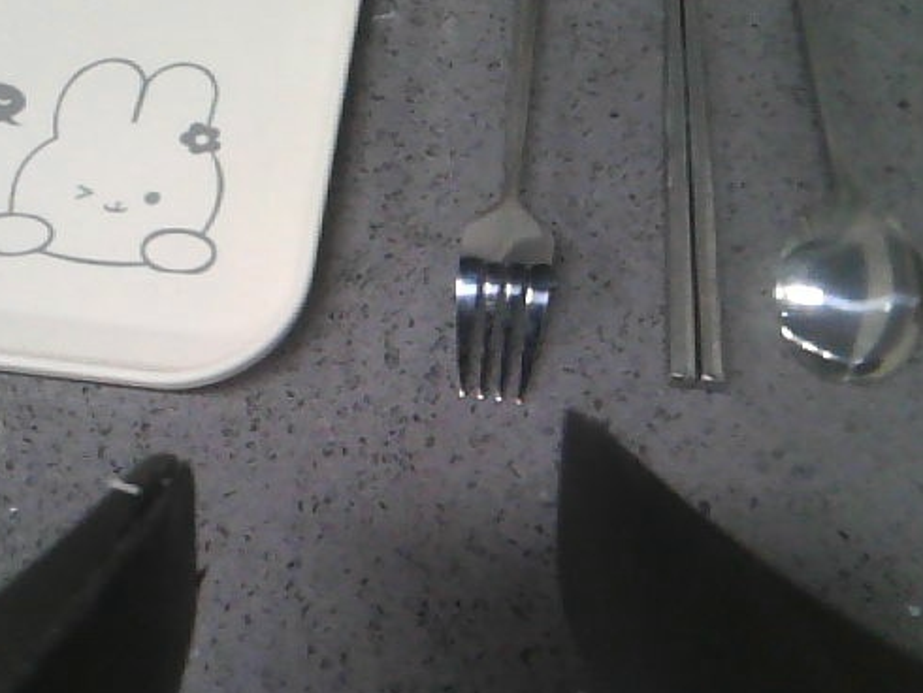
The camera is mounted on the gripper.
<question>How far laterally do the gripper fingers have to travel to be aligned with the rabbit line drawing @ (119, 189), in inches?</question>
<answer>2.9 to the left</answer>
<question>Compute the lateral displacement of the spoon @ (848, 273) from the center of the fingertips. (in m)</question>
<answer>0.122 to the right</answer>
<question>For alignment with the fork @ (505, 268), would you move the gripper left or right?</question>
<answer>right</answer>
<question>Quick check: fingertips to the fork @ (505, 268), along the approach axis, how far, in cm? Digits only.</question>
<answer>12.9</answer>
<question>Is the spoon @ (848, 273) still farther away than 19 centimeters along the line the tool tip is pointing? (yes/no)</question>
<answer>No.</answer>
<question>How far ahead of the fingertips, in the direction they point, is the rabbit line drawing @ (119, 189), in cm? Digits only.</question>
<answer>15.8</answer>
